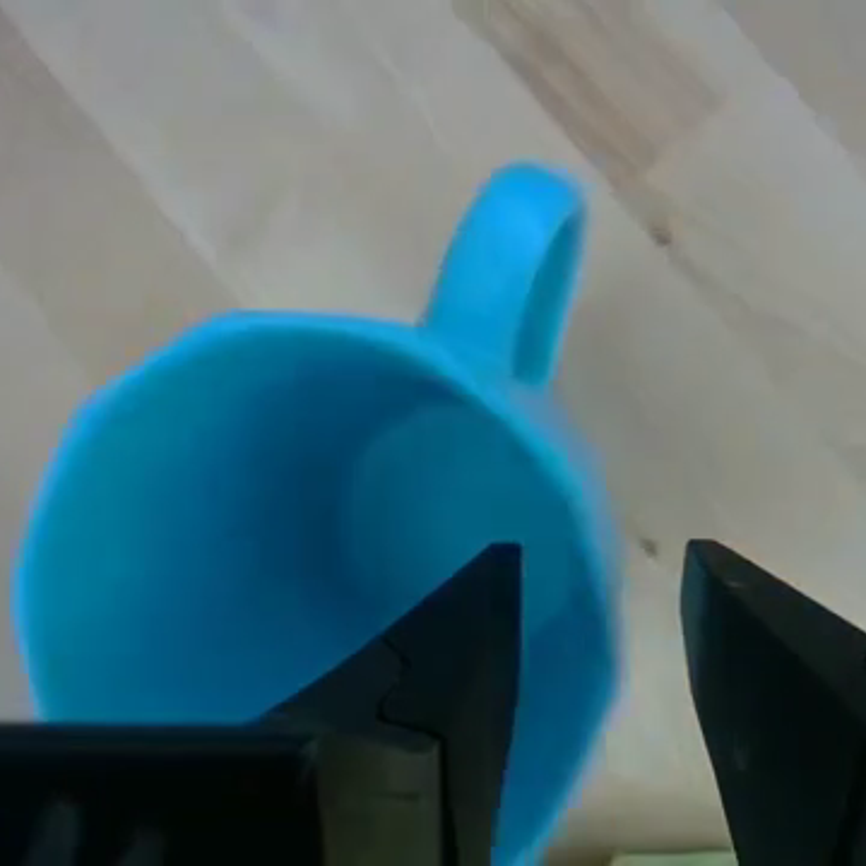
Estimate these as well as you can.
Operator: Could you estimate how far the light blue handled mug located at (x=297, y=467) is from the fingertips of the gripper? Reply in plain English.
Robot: Distance from the fingertips to the light blue handled mug located at (x=297, y=467): 0.084 m.
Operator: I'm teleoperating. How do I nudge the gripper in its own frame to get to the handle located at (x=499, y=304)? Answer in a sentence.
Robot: I can touch the handle located at (x=499, y=304) with my fingertips by moving 0.016 m left, 0.035 m up and 0.019 m forward.
